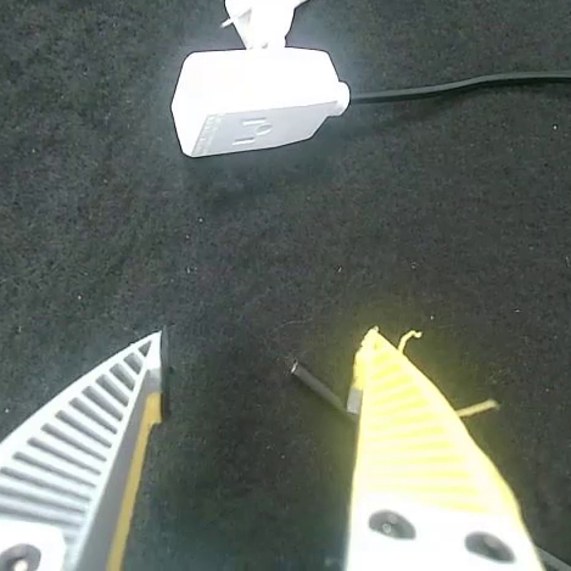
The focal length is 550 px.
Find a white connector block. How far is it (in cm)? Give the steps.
Location: (241, 99)
Endpoints: (171, 107), (348, 86)
Size in the image = √((348 - 171)² + (107 - 86)²) = 178 px
True size ≈ 5.9 cm
Depth = focal length × true size / size in the image = 550 × 5.9 / 178 = 18.2 cm
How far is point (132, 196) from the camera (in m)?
0.188
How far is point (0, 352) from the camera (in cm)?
16.6
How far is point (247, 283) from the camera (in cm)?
18.6
